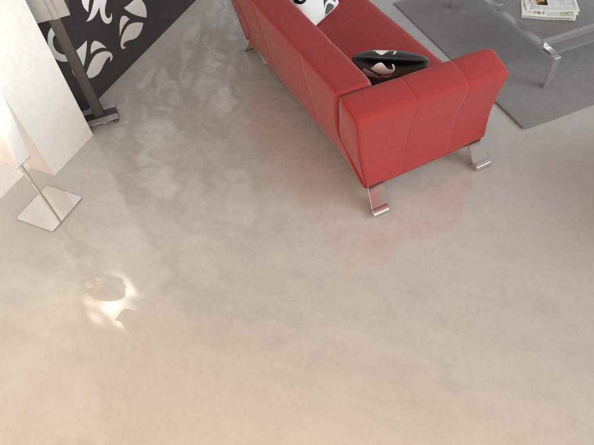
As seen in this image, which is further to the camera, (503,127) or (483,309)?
(503,127)

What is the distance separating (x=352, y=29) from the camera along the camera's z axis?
11.1ft

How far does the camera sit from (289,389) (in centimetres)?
232

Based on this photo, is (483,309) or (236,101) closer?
(483,309)

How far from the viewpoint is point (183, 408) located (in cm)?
230

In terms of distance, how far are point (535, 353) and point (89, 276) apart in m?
2.27

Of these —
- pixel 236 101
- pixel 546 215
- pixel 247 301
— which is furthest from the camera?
pixel 236 101

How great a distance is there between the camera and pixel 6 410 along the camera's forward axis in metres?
2.35

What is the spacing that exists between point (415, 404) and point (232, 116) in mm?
2194

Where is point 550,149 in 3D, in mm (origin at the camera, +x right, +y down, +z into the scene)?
(1541, -447, 3131)

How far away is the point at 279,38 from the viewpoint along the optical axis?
2.87 metres

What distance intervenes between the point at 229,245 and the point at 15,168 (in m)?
1.20

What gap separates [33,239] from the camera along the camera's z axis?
9.70ft

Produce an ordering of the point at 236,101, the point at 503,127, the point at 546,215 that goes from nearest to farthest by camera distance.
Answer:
the point at 546,215 → the point at 503,127 → the point at 236,101

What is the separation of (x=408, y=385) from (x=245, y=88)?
2345 mm

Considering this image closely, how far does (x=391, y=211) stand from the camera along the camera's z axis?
2.91m

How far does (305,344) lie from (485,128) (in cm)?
163

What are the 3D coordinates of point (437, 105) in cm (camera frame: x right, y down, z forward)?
(70, -58, 256)

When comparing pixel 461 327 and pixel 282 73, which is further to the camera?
pixel 282 73

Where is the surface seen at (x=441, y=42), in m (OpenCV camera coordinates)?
(1.08, -1.35, 3.86)

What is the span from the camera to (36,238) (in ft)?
9.70

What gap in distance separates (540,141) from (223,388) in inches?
93.8

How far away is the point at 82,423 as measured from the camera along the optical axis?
2.29 metres
